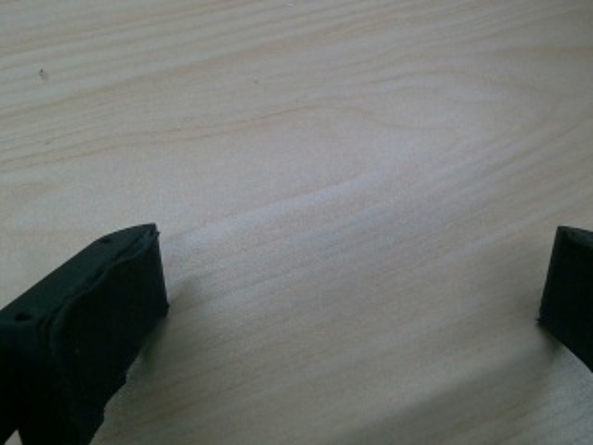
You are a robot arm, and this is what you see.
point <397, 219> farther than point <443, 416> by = 0.022 m.
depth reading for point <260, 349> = 0.096 m.
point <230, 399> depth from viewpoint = 0.091 m.
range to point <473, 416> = 0.087 m.
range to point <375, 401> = 0.090 m.
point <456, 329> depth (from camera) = 0.095 m.
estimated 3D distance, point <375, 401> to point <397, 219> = 0.046 m.
